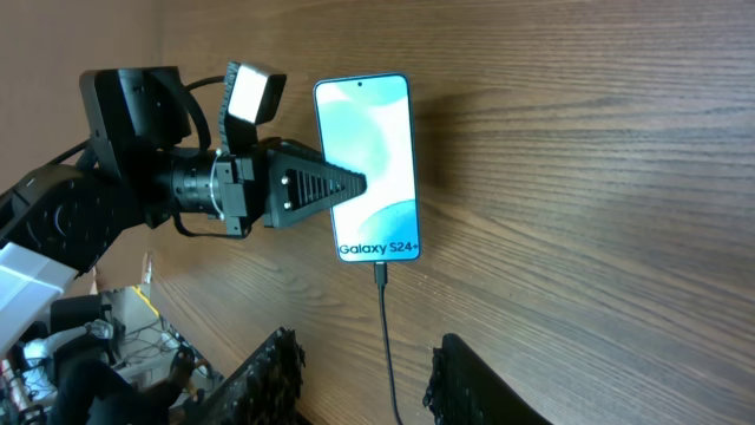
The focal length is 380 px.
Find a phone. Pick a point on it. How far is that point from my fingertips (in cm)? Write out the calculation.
Where the fingertips would meet: pixel (373, 351), depth ≈ 9.5 cm
Phone: pixel (362, 104), depth ≈ 29.8 cm
Forward = object depth − fingertip depth = 29.8 − 9.5 = 20.3 cm
Right of the fingertips ≈ -0.9 cm
Down from the fingertips ≈ -11.8 cm
Total distance = √(forward² + right² + down²) = √(20.3² + (-0.9)² + (-11.8)²) = 23.5 cm
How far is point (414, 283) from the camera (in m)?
0.43
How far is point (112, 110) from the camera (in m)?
0.29
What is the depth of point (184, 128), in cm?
32.2
